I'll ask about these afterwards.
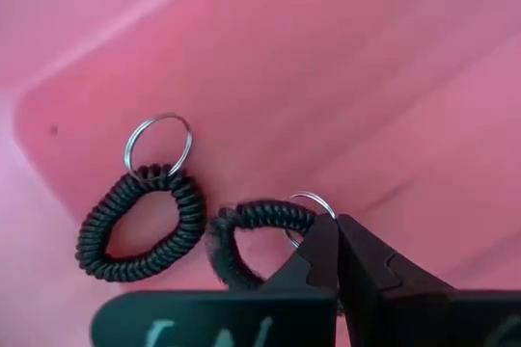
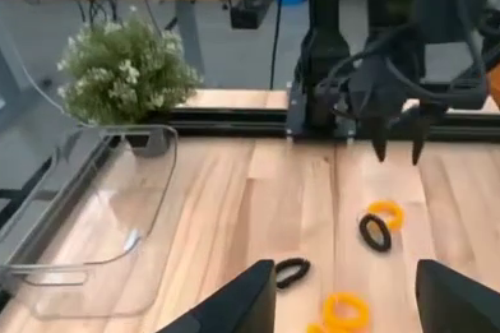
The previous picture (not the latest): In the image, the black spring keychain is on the left.
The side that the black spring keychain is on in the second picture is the right.
